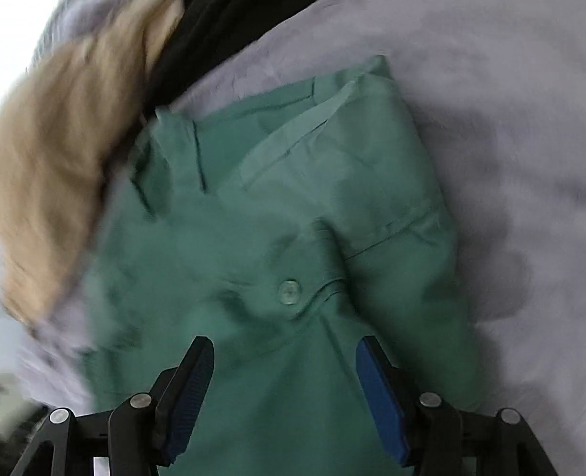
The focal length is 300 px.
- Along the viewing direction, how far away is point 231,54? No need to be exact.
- The camera is 27 cm from point 231,54.
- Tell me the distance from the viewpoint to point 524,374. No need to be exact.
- Around 11 cm.
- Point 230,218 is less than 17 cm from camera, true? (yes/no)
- No
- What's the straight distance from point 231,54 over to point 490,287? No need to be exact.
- Somewhere around 32 cm.
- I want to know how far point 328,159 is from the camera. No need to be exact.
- Maybe 16 cm.
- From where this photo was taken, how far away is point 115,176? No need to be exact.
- It's 39 cm away.
